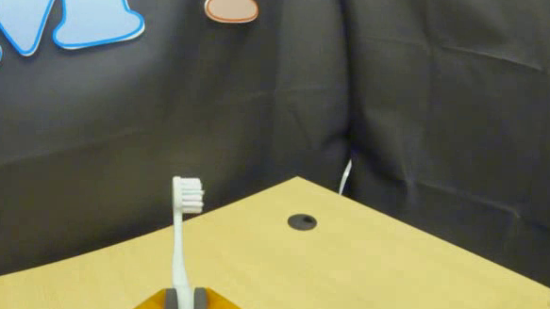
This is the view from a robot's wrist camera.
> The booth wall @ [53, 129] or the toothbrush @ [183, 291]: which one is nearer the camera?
the toothbrush
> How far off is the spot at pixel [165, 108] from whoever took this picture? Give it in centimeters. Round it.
~56 cm
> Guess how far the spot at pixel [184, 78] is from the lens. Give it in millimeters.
~553 mm
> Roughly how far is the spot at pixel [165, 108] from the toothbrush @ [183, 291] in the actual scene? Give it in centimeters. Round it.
~50 cm
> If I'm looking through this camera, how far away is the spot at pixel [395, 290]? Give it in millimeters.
~404 mm
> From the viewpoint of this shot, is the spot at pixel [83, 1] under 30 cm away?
no
